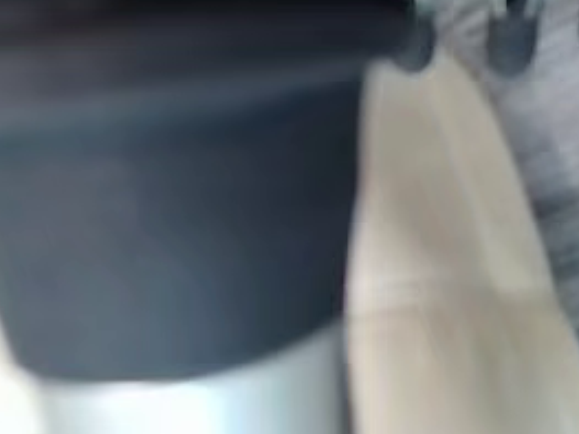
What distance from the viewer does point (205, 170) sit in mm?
48

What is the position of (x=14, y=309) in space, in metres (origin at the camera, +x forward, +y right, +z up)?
(0.054, -0.020, -0.007)

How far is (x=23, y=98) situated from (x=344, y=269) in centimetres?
2.7

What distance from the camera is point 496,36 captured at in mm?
173

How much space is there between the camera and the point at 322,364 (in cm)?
5.6

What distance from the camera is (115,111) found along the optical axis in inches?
1.79

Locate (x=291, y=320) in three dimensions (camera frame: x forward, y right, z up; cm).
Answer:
(5.3, 0.0, -0.8)

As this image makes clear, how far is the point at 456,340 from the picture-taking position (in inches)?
12.55

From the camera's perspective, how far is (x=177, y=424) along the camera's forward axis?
53 mm

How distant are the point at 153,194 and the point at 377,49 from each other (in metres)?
0.021

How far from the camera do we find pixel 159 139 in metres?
0.047

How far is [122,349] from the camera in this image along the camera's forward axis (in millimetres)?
52

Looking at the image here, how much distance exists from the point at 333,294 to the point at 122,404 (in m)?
0.018

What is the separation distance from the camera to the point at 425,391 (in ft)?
0.950

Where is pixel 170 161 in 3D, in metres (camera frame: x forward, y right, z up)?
(0.048, -0.008, 0.004)
